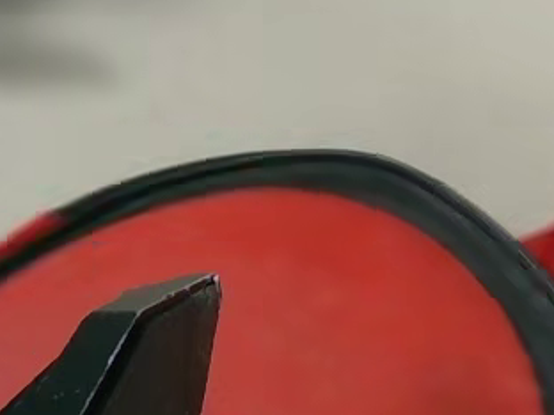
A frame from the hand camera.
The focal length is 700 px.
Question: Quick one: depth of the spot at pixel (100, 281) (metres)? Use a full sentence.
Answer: In camera coordinates, the spot at pixel (100, 281) has a depth of 0.199 m.

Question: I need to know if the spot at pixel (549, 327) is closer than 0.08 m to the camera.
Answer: no

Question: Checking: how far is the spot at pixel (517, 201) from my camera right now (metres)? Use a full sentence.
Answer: From the look of it, the spot at pixel (517, 201) is 0.217 m from the camera.

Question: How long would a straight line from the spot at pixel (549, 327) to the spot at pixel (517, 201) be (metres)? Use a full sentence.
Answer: Between the spot at pixel (549, 327) and the spot at pixel (517, 201), the distance is 0.052 m.

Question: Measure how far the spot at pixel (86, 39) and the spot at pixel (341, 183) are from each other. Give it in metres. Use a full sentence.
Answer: The real-world distance between the spot at pixel (86, 39) and the spot at pixel (341, 183) is approximately 0.123 m.

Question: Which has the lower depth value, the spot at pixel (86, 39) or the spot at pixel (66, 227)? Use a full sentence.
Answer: Weighing the spot at pixel (86, 39) against the spot at pixel (66, 227) for camera distance, the nearer is the spot at pixel (66, 227).

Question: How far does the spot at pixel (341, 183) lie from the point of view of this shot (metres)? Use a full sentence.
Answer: The distance between the camera and the spot at pixel (341, 183) comes out to 0.212 m.

